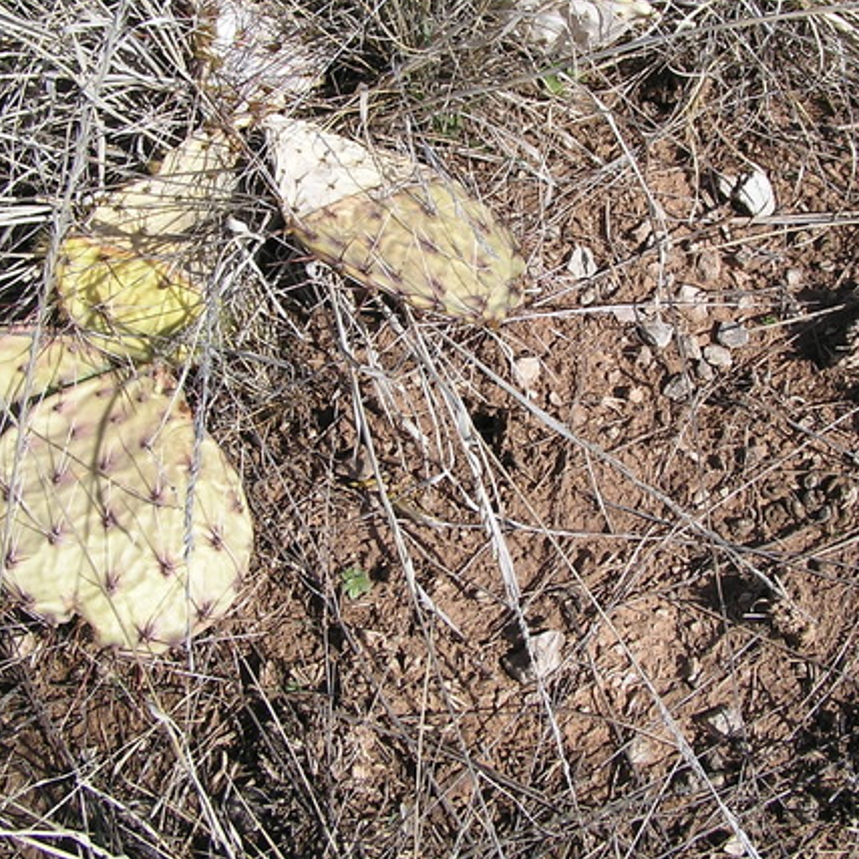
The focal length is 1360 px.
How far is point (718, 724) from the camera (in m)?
0.63
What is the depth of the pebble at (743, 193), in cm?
75.3
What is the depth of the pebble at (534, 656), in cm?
63.8
